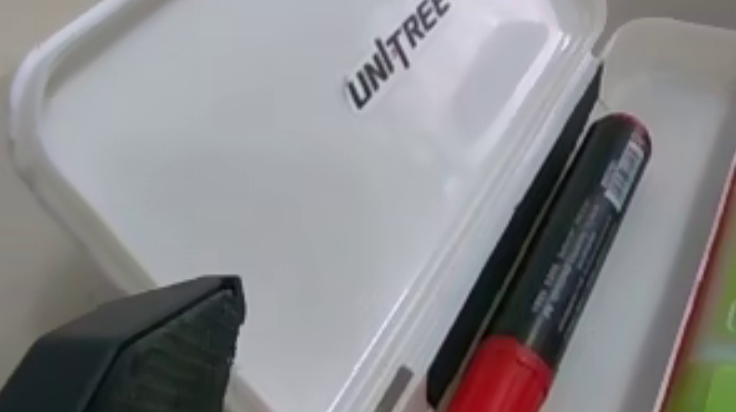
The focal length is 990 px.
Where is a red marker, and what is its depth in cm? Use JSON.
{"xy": [497, 400], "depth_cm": 19.2}
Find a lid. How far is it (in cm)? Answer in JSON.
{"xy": [313, 111], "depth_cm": 20.7}
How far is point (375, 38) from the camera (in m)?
0.227
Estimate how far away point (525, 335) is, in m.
0.205
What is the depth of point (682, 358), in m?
0.206
